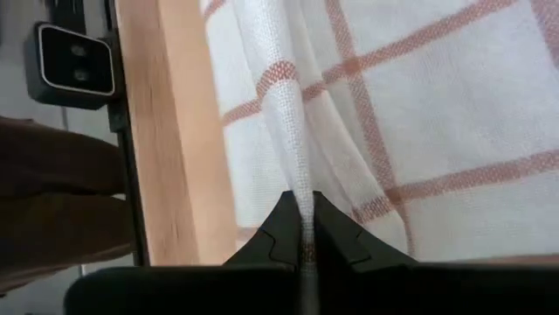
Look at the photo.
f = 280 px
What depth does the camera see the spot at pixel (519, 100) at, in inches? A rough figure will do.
Maybe 4 in.
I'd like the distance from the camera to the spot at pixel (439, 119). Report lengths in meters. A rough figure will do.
Close to 0.11 m.
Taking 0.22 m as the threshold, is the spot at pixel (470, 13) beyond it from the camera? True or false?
false
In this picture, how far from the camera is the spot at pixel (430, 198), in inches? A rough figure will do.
It's about 4 in away.
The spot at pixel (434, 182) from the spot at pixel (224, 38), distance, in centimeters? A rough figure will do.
~12 cm
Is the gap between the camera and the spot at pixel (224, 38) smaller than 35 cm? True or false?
true
